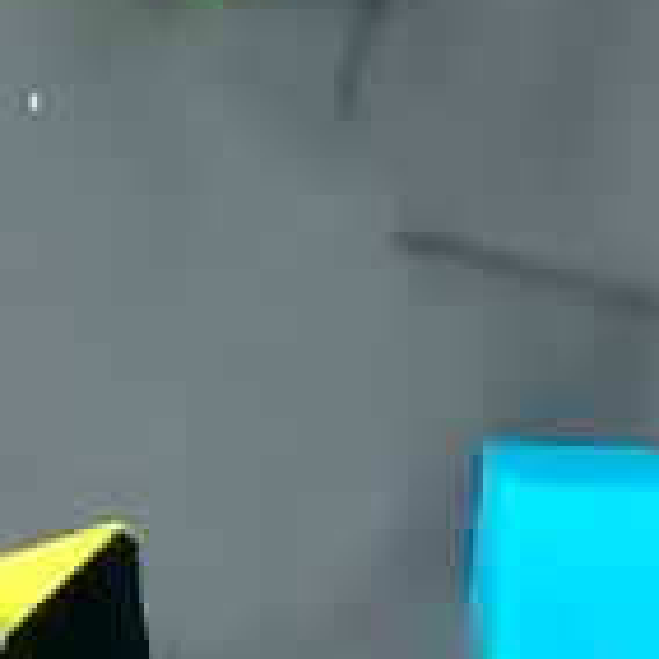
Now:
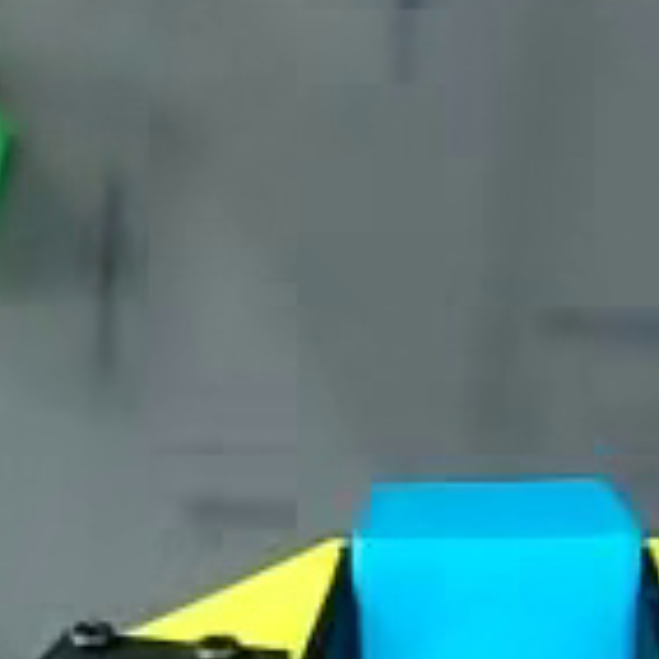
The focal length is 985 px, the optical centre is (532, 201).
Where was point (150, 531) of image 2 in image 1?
[353, 251]
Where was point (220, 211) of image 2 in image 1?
out of view
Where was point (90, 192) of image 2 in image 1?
out of view
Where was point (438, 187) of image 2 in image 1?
out of view
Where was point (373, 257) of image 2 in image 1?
[624, 38]
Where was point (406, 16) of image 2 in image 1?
out of view
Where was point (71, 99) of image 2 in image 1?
out of view
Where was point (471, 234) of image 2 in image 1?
out of view
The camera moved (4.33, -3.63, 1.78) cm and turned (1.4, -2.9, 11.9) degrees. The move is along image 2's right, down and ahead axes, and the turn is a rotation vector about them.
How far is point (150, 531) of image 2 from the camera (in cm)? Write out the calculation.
Same point in image 1: (353, 251)
Lens distortion: too large to triangulate
Depth by eye ~ 14.5 cm
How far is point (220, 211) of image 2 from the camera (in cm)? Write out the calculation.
Same point in image 1: out of view, so can't triangulate
Depth by eye ~ 14.9 cm
